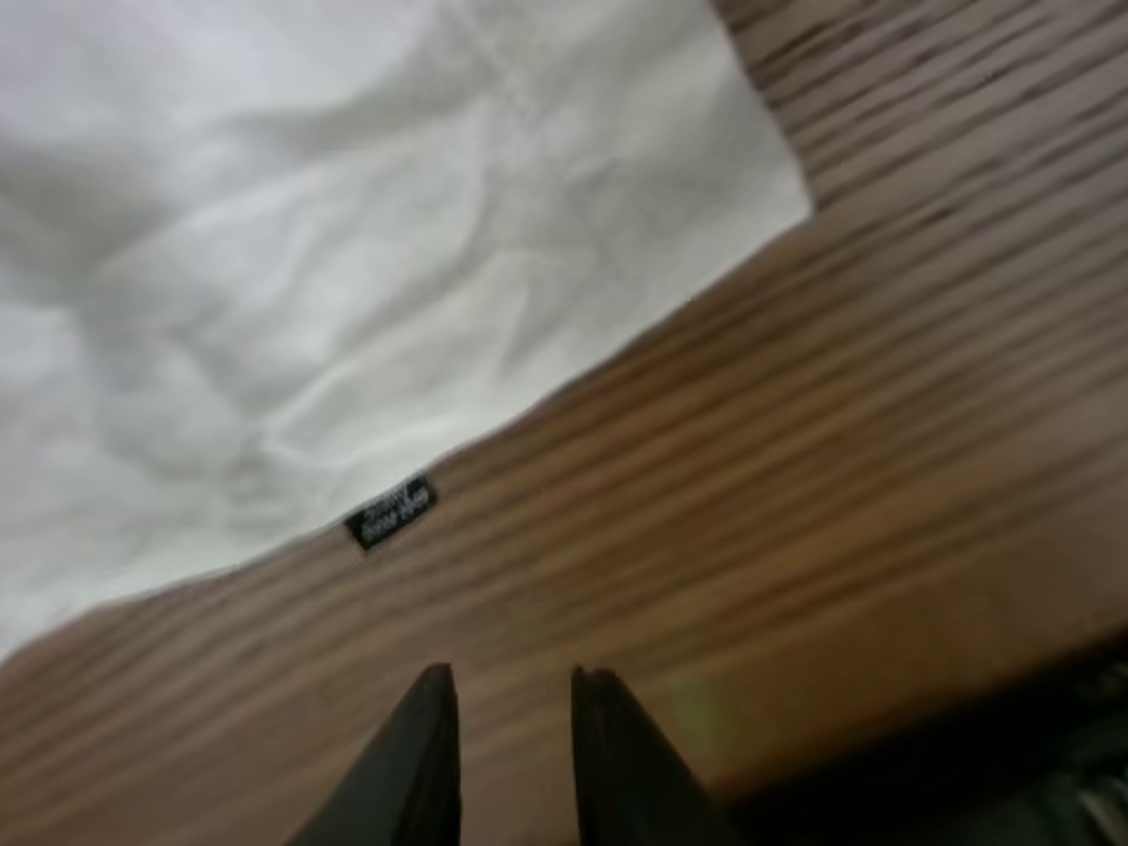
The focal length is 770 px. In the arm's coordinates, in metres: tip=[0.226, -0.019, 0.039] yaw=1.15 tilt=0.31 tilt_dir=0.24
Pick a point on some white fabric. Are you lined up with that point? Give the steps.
White fabric: pixel (219, 243)
Going straight down, the gripper lands at: (476, 433)
Offset right in the picture ≈ -0.034 m
Offset up in the picture ≈ 0.040 m
Picture right, in the arm's axes = (cos(yaw), sin(yaw)) = (cos(1.15), sin(1.15)) = (0.408, 0.913)
Picture up, in the arm's axes = (-sin(yaw), cos(yaw)) = (-0.913, 0.408)
Move = offset right · picture right + offset up · picture up = -0.034 · (0.408, 0.913) + 0.040 · (-0.913, 0.408) = (-0.050, -0.015) m
Target = tip + move = (0.226, -0.019) + (-0.050, -0.015) = (0.176, -0.034) m
Length of the move = √((-0.050)² + (-0.015)²) = 0.052 m
Lined up (within 0.02 m)? 0.052 ≥ 0.02, so no
